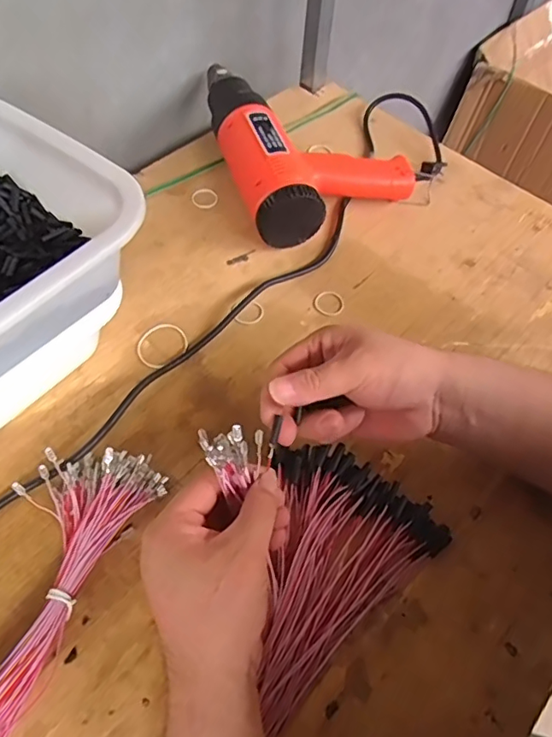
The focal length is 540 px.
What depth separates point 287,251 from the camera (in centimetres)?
56.0

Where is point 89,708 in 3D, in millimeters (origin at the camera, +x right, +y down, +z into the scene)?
(-119, 216, 345)

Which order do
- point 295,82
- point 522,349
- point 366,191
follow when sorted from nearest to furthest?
point 522,349 → point 366,191 → point 295,82

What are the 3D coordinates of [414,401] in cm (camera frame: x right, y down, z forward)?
(9.7, 2.3, 37.9)

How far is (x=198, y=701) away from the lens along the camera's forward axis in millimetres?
279

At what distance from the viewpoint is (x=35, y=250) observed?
417 millimetres

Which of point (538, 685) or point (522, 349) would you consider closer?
point (538, 685)

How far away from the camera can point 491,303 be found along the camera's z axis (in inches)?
21.34

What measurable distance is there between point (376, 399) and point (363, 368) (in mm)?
24

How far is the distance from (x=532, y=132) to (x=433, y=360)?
3.631 ft

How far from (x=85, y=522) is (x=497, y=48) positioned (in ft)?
4.717

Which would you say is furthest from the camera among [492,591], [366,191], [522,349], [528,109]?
[528,109]

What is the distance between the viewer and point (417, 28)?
110.7cm

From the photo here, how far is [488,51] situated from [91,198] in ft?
4.091

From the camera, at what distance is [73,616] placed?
37.4cm

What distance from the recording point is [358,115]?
2.335 ft

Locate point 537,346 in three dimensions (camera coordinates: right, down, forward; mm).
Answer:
(248, -21, 513)

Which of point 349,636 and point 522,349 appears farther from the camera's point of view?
point 522,349

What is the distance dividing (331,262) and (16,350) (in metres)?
0.321

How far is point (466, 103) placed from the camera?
4.115 feet

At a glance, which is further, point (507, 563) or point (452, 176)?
point (452, 176)

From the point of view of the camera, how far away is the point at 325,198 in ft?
1.951
